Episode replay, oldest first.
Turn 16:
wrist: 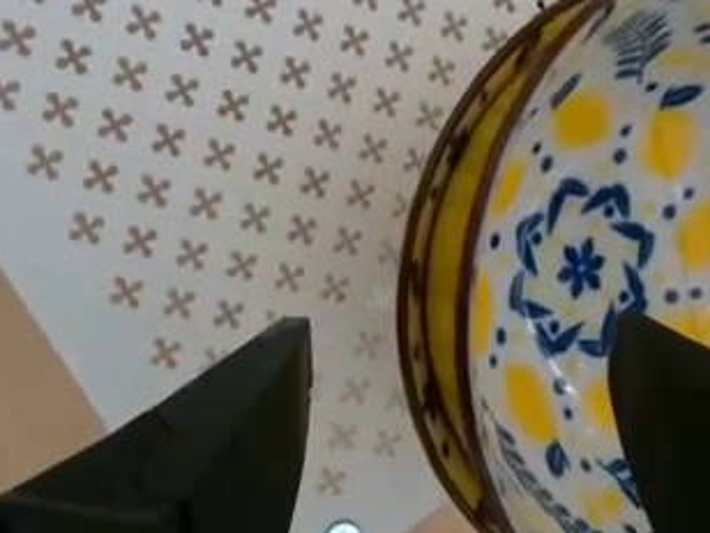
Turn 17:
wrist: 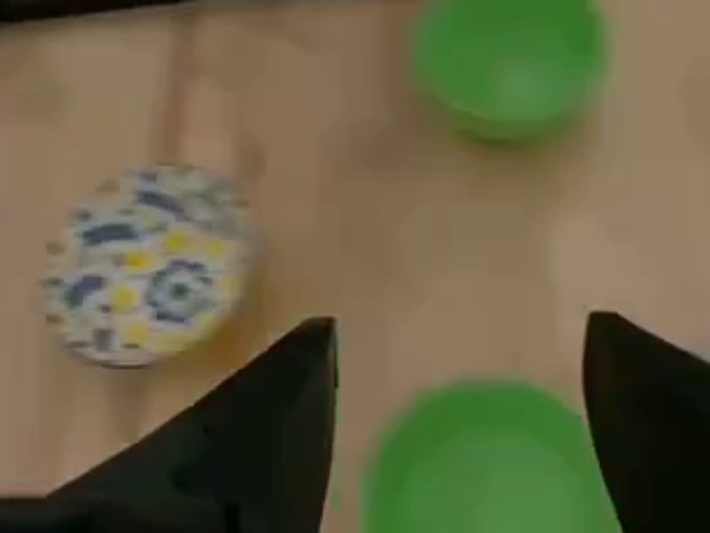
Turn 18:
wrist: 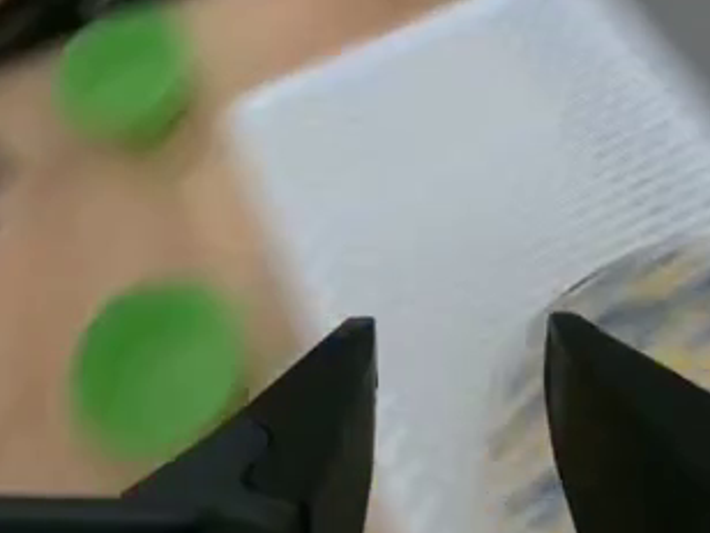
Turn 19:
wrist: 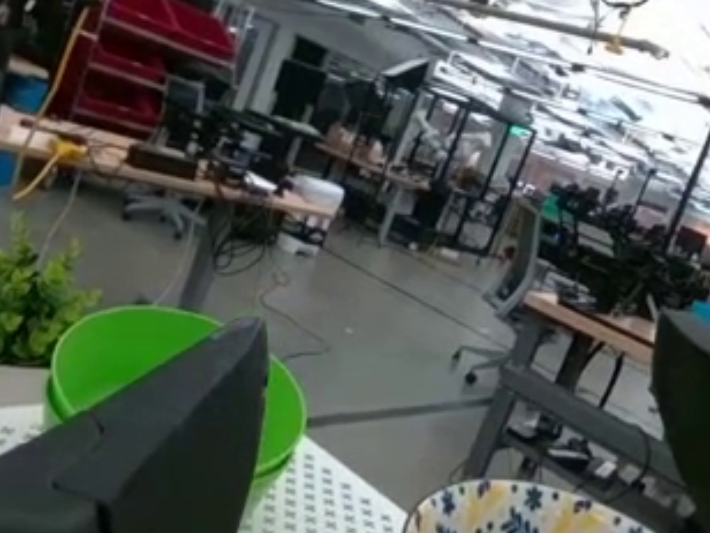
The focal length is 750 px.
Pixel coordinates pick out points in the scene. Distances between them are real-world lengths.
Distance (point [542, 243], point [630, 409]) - 93.0 cm.
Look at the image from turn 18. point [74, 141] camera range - 68.2 cm.
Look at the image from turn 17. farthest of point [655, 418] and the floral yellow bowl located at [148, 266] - The floral yellow bowl located at [148, 266].
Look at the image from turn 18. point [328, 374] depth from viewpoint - 8.5 cm.
